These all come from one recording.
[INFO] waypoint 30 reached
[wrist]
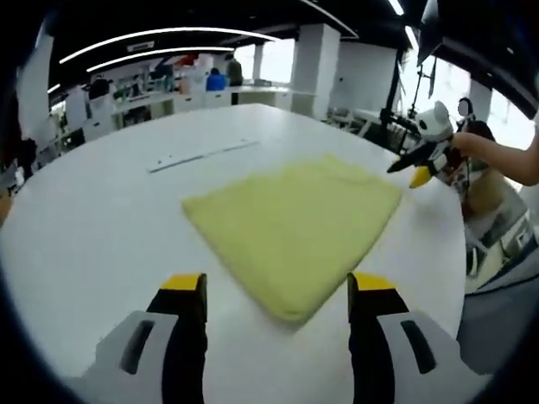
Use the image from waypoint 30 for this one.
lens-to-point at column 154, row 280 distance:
158 millimetres.
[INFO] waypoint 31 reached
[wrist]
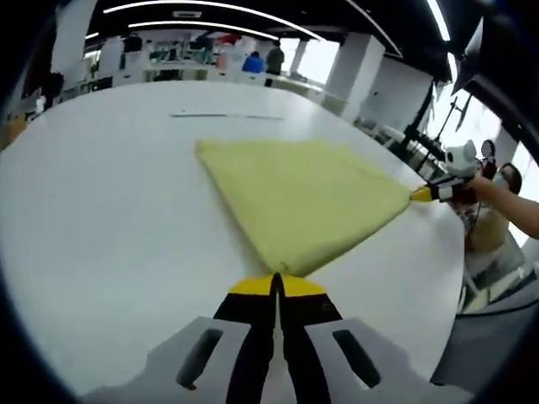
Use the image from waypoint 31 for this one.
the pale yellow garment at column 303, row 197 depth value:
217 millimetres.
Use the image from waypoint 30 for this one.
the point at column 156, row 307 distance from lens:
65 millimetres.
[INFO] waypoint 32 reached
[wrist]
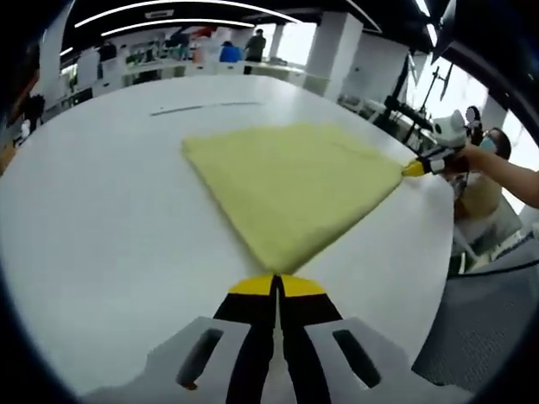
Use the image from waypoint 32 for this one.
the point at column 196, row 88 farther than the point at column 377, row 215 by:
309 millimetres.
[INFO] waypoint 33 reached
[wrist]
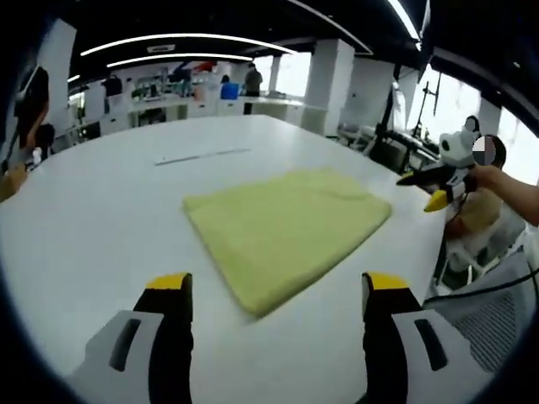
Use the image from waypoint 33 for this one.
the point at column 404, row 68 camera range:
2534 millimetres.
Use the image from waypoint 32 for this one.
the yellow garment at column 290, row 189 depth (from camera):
210 millimetres.
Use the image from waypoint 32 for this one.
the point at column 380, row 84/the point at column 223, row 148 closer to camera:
The point at column 223, row 148.
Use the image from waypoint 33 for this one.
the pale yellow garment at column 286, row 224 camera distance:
283 millimetres.
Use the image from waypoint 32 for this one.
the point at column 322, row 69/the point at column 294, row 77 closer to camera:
The point at column 294, row 77.
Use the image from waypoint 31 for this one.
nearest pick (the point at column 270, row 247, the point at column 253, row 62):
The point at column 270, row 247.
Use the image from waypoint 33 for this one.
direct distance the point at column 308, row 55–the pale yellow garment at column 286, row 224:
5539 millimetres.
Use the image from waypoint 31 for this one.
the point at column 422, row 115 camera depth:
562 millimetres.
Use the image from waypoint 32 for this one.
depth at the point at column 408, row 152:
473 millimetres.
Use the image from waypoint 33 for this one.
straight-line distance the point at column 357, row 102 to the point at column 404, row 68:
1710 millimetres.
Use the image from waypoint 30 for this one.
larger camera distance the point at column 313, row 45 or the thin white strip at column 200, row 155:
The point at column 313, row 45.
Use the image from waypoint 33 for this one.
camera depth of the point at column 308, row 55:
3838 millimetres.
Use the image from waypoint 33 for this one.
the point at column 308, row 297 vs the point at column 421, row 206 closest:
The point at column 308, row 297.
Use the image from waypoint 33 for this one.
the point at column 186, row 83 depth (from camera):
4325 millimetres.
